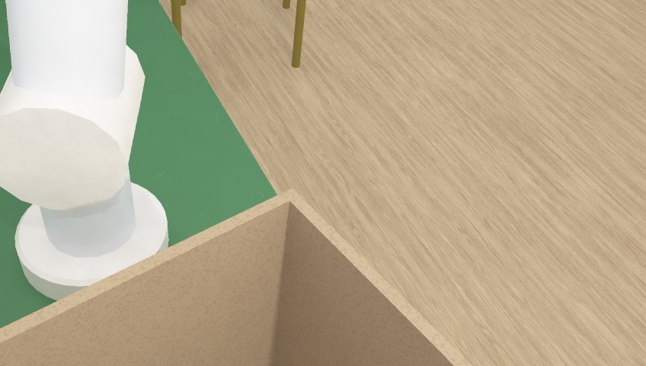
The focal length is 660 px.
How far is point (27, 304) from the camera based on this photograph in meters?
0.586

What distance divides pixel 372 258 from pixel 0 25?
1008mm

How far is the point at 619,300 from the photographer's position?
161.9cm

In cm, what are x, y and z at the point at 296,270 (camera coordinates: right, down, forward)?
(-1.7, 5.7, 43.5)

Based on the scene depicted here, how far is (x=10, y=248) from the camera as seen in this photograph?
628 mm

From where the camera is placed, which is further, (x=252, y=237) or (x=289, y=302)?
(x=289, y=302)

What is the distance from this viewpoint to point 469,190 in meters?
1.846

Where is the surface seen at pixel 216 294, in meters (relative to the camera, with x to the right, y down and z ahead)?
(-0.067, 0.070, 0.417)

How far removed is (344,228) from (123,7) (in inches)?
50.26

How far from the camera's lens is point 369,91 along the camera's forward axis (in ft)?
7.007

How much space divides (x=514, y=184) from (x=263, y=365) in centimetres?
148.9

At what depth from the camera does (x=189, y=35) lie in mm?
2258

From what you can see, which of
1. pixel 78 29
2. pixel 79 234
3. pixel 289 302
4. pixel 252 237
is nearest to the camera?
pixel 252 237

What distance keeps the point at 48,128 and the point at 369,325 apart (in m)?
0.263

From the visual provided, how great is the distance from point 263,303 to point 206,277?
0.078 m

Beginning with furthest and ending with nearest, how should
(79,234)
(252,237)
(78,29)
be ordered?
(79,234), (78,29), (252,237)

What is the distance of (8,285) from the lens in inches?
23.57

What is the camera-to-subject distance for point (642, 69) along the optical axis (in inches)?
94.92

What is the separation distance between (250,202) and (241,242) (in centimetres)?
30.8

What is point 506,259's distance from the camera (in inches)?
65.94

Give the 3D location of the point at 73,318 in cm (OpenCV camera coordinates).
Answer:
(-12.9, 7.0, 34.0)

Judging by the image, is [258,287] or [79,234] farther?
[79,234]
